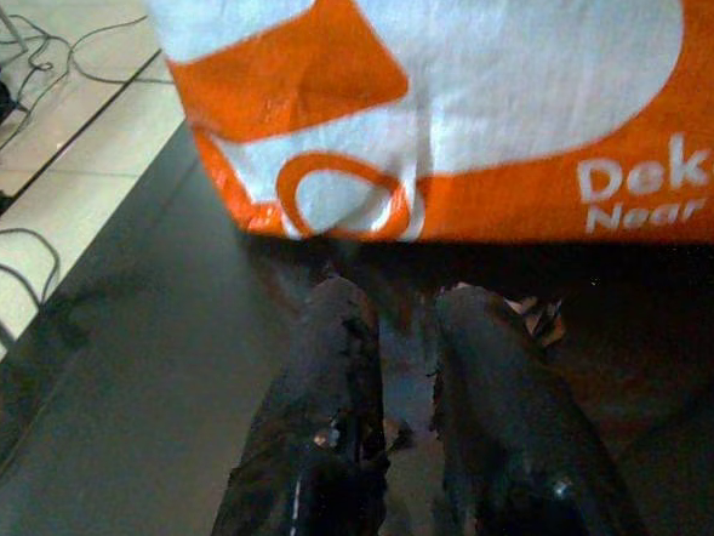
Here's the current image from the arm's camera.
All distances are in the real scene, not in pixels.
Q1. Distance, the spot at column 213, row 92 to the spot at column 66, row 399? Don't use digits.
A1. fourteen centimetres

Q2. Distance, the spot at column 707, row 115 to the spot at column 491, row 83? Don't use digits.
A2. six centimetres

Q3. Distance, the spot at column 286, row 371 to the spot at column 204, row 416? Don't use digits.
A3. thirteen centimetres

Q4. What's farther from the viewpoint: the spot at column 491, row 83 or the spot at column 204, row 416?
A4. the spot at column 204, row 416

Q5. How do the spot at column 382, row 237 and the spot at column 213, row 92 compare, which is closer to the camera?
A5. the spot at column 213, row 92

